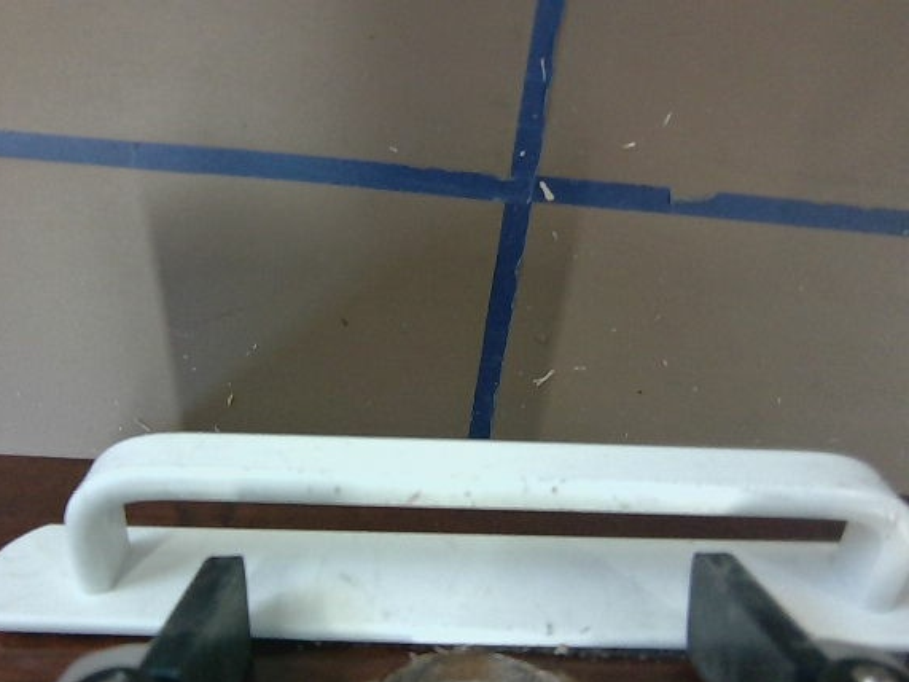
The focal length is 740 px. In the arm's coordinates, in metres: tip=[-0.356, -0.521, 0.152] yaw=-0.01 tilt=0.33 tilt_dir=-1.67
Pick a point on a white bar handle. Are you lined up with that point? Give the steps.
White bar handle: pixel (479, 480)
Where the gripper would land: (459, 282)
Gap right in the image ~ 0.003 m
Gap up in the image ~ 0.024 m, after correcting for the viewing angle (in raw pixels, the point is below the landing spot)
Image right, in the arm's axes = (cos(yaw), sin(yaw)) = (cos(-0.01), sin(-0.01)) = (1.000, -0.010)
Image up, in the arm's axes = (-sin(yaw), cos(yaw)) = (0.010, 1.000)
Move = gap right * image right + gap up * image up = 0.003 * (1.000, -0.010) + 0.024 * (0.010, 1.000) = (0.003, 0.024) m
Goal = tip + move = (-0.356, -0.521) + (0.003, 0.024) = (-0.353, -0.497) m
Distance to move = sqrt(0.003**2 + 0.024**2) = 0.024 m
Lined up (within 0.02 m)? 0.024 >= 0.02, so no
